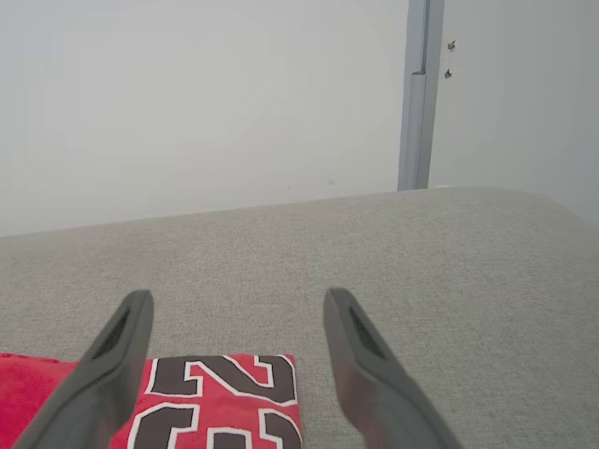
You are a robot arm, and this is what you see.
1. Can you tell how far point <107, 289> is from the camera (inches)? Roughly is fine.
around 13 in
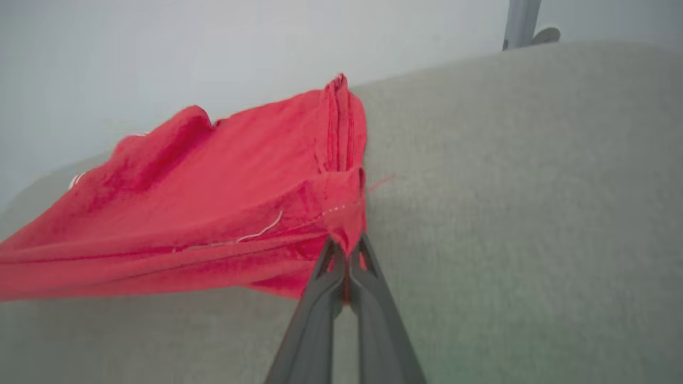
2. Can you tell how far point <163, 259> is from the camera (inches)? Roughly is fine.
around 9 in
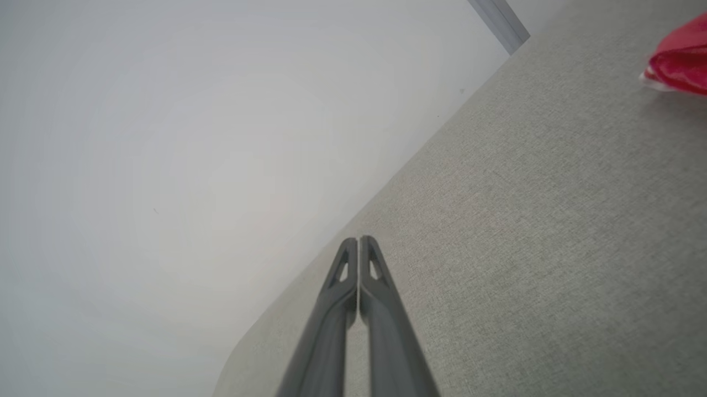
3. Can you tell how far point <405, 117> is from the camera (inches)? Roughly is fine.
around 20 in
